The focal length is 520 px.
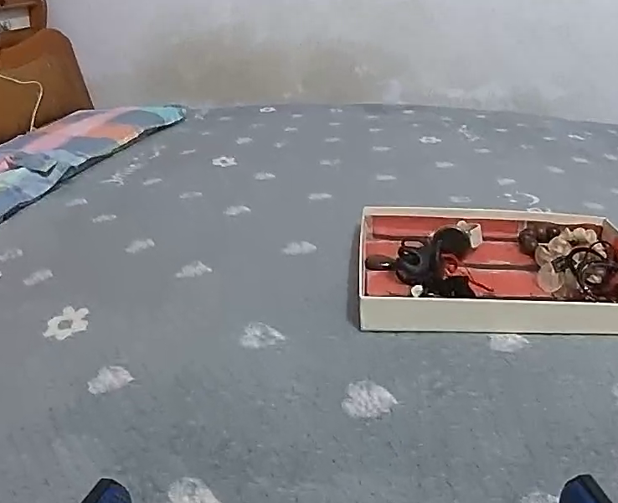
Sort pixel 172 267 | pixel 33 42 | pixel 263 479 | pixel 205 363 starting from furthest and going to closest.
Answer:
pixel 33 42, pixel 172 267, pixel 205 363, pixel 263 479

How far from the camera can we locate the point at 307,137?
118.3cm

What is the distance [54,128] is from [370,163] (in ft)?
2.776

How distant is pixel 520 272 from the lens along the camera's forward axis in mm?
544

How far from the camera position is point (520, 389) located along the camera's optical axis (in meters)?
0.364

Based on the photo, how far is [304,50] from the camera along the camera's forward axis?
158.1cm

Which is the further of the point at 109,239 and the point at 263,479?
the point at 109,239

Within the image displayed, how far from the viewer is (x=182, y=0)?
154.1cm

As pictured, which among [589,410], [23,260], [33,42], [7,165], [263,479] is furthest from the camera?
[33,42]

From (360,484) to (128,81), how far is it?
67.04 inches

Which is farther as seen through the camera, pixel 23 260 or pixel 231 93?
pixel 231 93

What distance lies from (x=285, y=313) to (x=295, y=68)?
1299 mm

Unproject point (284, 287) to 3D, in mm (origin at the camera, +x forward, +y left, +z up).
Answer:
(535, 25, -37)

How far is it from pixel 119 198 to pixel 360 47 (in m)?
1.014

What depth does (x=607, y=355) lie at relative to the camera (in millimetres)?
396

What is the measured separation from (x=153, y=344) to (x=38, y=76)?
132.4 cm

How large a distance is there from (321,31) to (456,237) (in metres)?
1.215

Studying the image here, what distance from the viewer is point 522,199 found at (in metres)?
0.785

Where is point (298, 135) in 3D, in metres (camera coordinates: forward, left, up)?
(1.220, 0.027, 0.278)

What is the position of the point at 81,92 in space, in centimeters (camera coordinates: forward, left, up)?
(162.7, 78.4, 57.4)

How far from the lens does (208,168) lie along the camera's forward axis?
3.285ft

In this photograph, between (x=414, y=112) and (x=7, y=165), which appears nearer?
(x=7, y=165)

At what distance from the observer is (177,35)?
1.591 meters
